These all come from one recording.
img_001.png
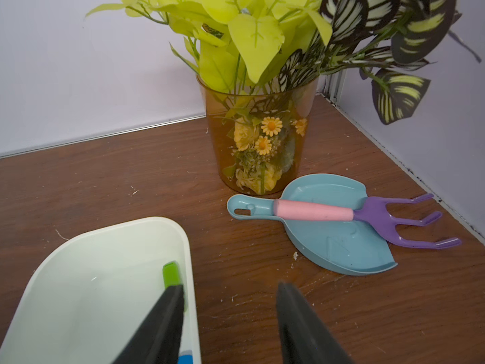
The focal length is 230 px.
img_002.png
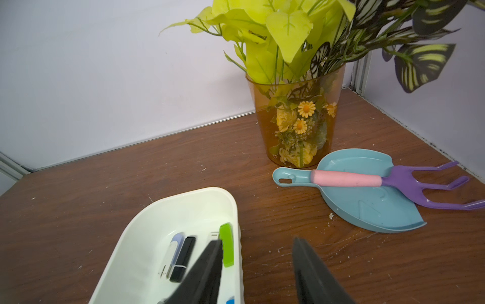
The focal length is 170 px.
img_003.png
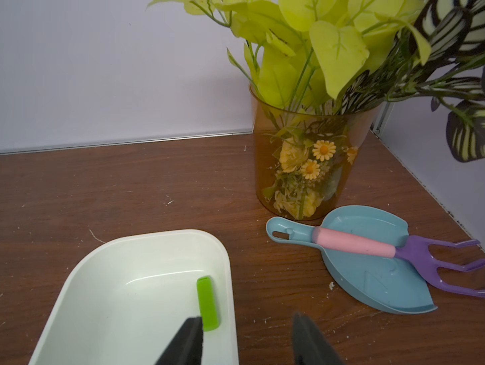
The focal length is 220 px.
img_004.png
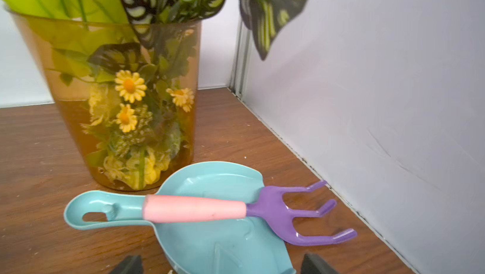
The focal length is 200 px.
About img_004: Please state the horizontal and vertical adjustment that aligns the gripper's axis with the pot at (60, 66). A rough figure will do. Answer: left by 131 millimeters, up by 74 millimeters
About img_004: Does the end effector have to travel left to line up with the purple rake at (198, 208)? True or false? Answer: true
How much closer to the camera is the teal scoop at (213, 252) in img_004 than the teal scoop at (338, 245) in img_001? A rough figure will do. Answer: 100 millimeters
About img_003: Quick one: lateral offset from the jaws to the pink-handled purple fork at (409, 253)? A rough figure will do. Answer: right by 223 millimeters
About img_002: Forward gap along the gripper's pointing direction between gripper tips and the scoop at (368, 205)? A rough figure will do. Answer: roughly 138 millimeters
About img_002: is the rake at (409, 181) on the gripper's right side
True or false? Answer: true
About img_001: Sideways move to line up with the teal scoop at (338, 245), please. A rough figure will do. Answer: right by 151 millimeters
